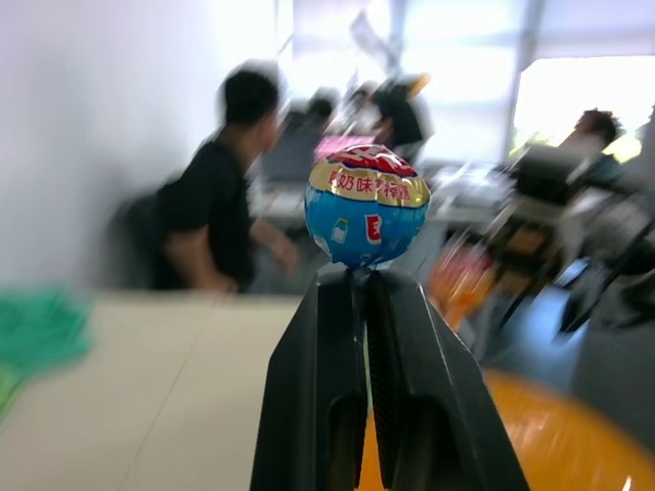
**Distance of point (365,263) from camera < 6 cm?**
No.

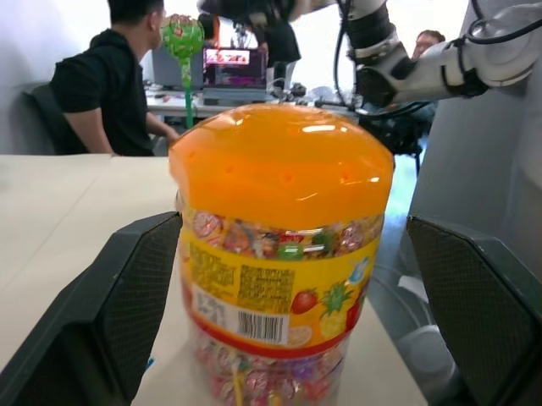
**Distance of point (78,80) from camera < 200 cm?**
Yes.

